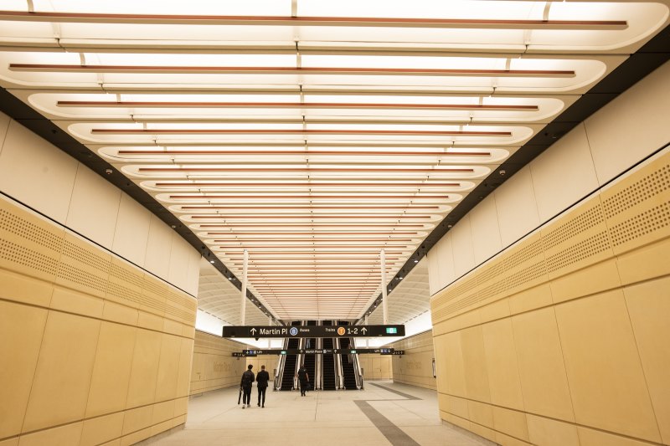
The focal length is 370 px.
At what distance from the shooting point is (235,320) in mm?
24406

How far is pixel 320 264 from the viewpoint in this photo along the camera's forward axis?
40.9 ft

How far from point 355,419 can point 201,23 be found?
31.0ft

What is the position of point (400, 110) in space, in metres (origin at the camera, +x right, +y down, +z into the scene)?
(0.91, -1.55, 5.18)

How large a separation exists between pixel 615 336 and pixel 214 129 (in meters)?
5.66

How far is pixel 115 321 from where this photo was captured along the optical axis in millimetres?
6684

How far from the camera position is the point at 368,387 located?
22.7 metres

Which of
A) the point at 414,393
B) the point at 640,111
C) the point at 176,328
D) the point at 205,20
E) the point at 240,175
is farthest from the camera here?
the point at 414,393

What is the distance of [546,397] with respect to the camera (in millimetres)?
5422

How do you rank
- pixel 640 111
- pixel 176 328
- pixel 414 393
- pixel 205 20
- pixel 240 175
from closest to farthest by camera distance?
pixel 205 20 < pixel 640 111 < pixel 240 175 < pixel 176 328 < pixel 414 393

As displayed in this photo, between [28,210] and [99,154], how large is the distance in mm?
1284

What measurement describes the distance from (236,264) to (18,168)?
8.06 meters

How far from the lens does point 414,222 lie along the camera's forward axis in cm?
895

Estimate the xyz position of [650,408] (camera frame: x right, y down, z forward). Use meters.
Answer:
(3.21, 1.89, 3.81)

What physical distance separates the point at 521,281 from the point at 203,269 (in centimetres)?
1012

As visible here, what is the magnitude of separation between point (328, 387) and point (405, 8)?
22.1m

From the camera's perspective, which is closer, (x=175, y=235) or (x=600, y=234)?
(x=600, y=234)

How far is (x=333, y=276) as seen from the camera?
1413 cm

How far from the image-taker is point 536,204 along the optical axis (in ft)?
19.9

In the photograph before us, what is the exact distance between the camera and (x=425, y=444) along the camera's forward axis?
6.83m

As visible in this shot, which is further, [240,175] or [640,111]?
[240,175]

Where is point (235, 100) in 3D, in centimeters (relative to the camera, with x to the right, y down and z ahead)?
(-129, -159, 486)
